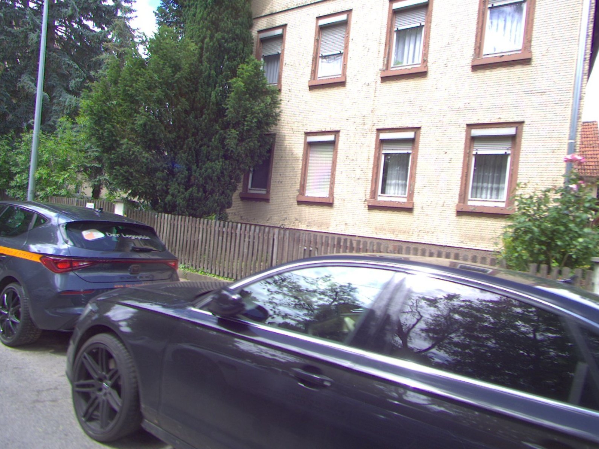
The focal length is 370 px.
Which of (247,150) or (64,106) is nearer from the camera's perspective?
(247,150)

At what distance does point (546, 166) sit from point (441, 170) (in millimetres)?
1937

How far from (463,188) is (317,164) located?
12.2 ft

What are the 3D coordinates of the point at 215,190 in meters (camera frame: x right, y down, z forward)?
(-2.06, -0.80, 9.15)

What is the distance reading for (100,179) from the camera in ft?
45.5

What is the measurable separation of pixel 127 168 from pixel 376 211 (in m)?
6.36

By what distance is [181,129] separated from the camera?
8.77 m

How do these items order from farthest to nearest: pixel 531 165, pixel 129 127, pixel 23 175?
1. pixel 23 175
2. pixel 129 127
3. pixel 531 165

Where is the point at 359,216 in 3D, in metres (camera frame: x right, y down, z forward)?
(1.47, -0.18, 9.07)

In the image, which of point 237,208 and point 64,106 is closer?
point 237,208

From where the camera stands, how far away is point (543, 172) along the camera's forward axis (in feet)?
23.1

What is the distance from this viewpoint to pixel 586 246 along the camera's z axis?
4987 millimetres

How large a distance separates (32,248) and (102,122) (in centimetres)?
542

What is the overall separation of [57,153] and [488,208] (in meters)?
12.0

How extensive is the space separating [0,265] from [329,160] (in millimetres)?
7215

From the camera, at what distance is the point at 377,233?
8.73 metres

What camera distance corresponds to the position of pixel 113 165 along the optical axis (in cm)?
892

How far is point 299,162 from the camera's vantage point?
1010cm

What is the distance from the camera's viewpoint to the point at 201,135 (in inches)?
355

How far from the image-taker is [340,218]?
932cm

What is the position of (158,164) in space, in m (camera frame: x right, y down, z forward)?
(-3.19, -1.32, 8.51)

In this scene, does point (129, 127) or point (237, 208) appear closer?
point (129, 127)

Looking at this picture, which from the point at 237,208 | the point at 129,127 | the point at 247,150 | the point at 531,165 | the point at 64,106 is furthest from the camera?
the point at 64,106
